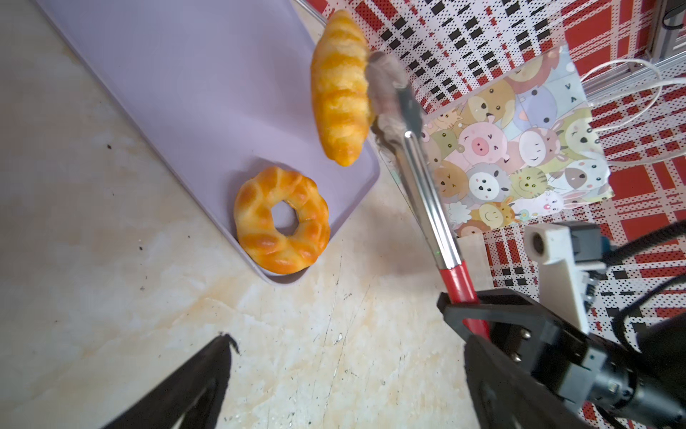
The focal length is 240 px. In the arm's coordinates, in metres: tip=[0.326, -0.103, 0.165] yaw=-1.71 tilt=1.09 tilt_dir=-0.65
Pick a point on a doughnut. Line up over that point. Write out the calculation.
Doughnut: pixel (282, 254)
Going straight down, the gripper lands at: (215, 338)
Offset right in the picture ≈ 0.036 m
Offset up in the picture ≈ 0.066 m
Picture right, in the arm's axes = (cos(yaw), sin(yaw)) = (cos(-1.71), sin(-1.71)) = (-0.139, -0.990)
Picture up, in the arm's axes = (-sin(yaw), cos(yaw)) = (0.990, -0.139)
Move = offset right × picture right + offset up × picture up = 0.036 × (-0.139, -0.990) + 0.066 × (0.990, -0.139) = (0.060, -0.045) m
New position = tip + move = (0.326, -0.103) + (0.060, -0.045) = (0.386, -0.148) m
Length of the move = √(0.060² + (-0.045)²) = 0.075 m
Lined up to begin with (within 0.02 m)? 0.075 ≥ 0.02, so no
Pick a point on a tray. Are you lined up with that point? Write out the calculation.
Tray: pixel (201, 66)
Going straight down, the gripper lands at: (215, 338)
Offset right in the picture ≈ -0.065 m
Offset up in the picture ≈ 0.233 m
Picture right, in the arm's axes = (cos(yaw), sin(yaw)) = (cos(-1.71), sin(-1.71)) = (-0.139, -0.990)
Picture up, in the arm's axes = (-sin(yaw), cos(yaw)) = (0.990, -0.139)
Move = offset right × picture right + offset up × picture up = -0.065 × (-0.139, -0.990) + 0.233 × (0.990, -0.139) = (0.240, 0.032) m
New position = tip + move = (0.326, -0.103) + (0.240, 0.032) = (0.566, -0.071) m
Length of the move = √(0.240² + 0.032²) = 0.242 m
Lined up (within 0.02 m)? 0.242 ≥ 0.02, so no
